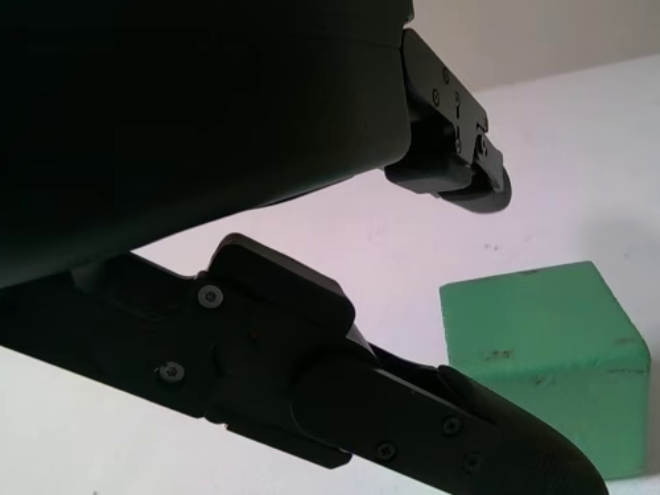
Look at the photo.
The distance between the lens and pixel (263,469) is 196 mm.
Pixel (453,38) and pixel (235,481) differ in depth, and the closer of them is pixel (235,481).
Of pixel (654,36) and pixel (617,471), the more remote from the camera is pixel (654,36).
